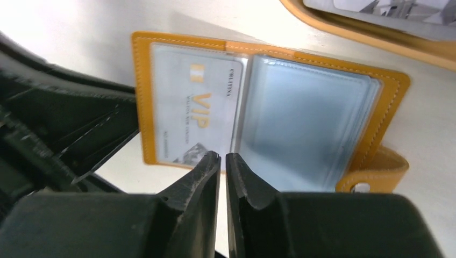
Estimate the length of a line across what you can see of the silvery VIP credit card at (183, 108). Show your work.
Actual span ≈ 5.9 cm
Edges: (153, 107), (235, 111)
Span in the image = √((235 - 153)² + (111 - 107)²) = 82 px
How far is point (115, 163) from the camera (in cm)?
28.2
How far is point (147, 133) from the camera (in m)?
0.178
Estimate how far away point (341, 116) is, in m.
0.125
